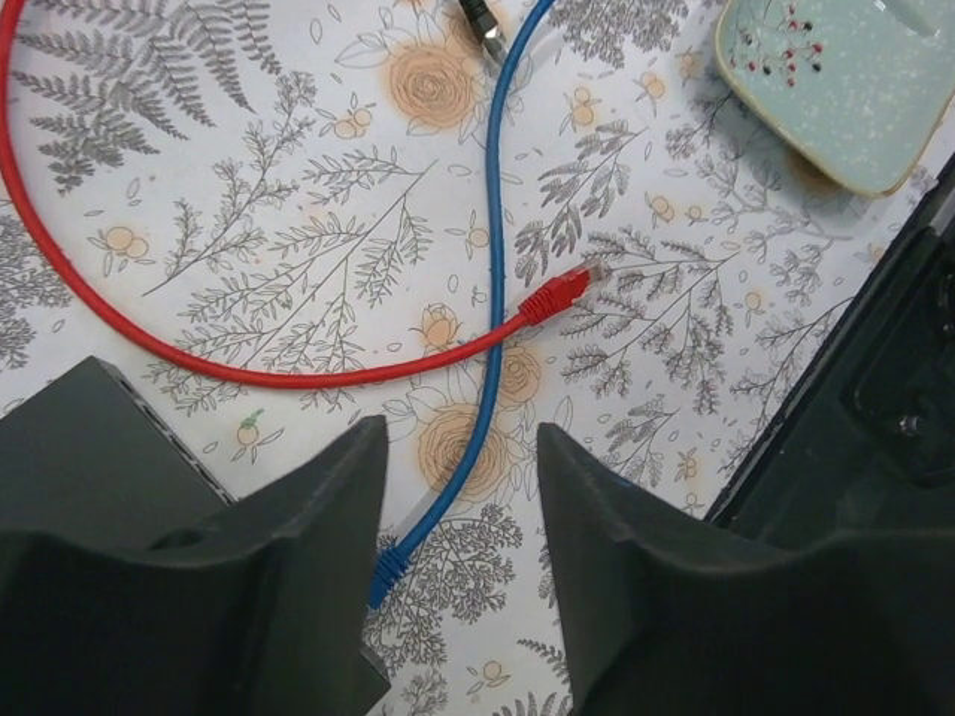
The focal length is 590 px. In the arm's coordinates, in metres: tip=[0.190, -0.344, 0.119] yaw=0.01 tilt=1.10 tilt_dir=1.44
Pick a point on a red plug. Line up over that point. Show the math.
Red plug: pixel (555, 297)
Spot straight below the gripper: (399, 452)
Offset right in the image ≈ 0.064 m
Offset up in the image ≈ 0.067 m
Image right, in the arm's axes = (cos(yaw), sin(yaw)) = (cos(0.01), sin(0.01)) = (1.000, 0.010)
Image up, in the arm's axes = (-sin(yaw), cos(yaw)) = (-0.010, 1.000)
Move = offset right × image right + offset up × image up = 0.064 × (1.000, 0.010) + 0.067 × (-0.010, 1.000) = (0.063, 0.068) m
New position = tip + move = (0.190, -0.344) + (0.063, 0.068) = (0.253, -0.276) m
Distance to move = √(0.063² + 0.068²) = 0.093 m
Lined up before the move (within 0.02 m)? 0.093 ≥ 0.02, so no
